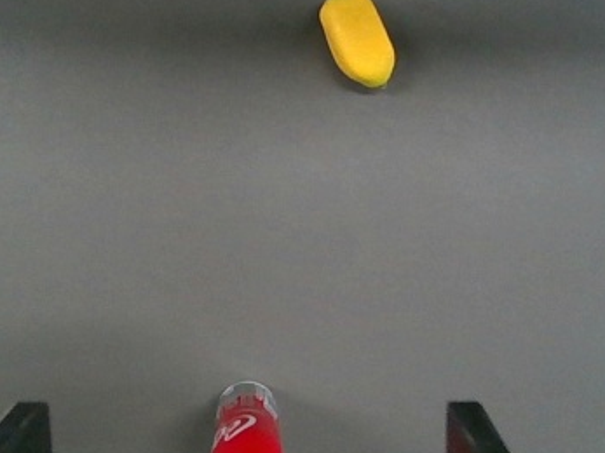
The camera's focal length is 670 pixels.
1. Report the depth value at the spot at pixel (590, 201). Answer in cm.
approximately 60.8cm
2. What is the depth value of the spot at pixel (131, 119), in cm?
approximately 56.4cm
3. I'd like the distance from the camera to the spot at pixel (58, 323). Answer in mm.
approximately 572mm
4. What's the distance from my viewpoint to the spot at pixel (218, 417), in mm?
approximately 542mm
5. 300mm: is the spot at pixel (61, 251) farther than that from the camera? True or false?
true
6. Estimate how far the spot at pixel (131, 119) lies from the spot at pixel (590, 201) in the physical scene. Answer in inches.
approximately 16.2in
